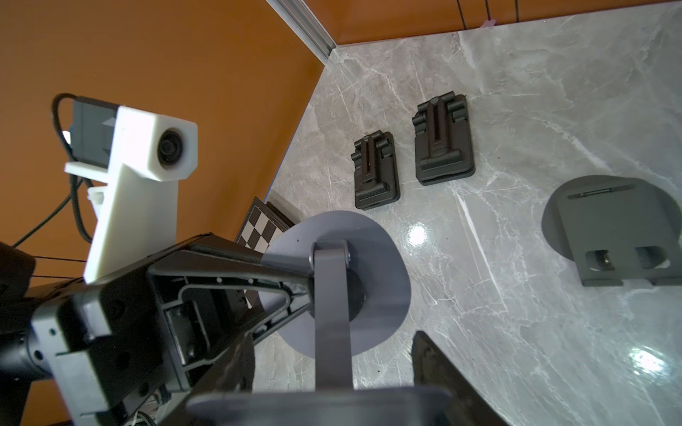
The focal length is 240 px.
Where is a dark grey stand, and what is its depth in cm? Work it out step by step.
Pixel: (612, 224)
Edge pixels: (611, 175), (611, 285)
Apparent size = 285 - 175 = 110 px
Physical size ≈ 9.1 cm
Depth = focal length * physical size / apparent size = 240 * 9.1 / 110 = 19.9 cm
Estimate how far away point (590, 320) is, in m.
0.211
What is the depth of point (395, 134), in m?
0.396
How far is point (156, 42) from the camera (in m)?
0.429
